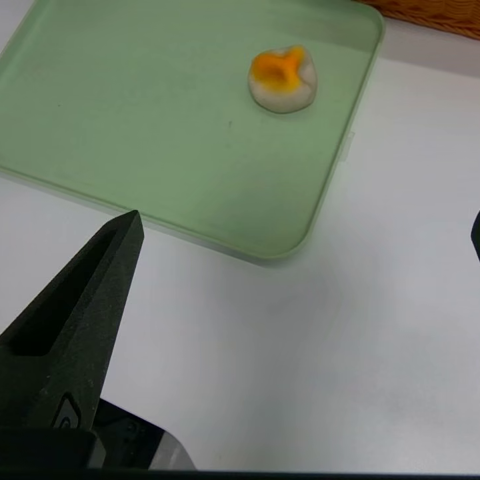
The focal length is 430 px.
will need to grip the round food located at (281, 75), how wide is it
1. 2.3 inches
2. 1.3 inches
1
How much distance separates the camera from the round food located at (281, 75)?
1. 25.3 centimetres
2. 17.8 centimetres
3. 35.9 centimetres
3
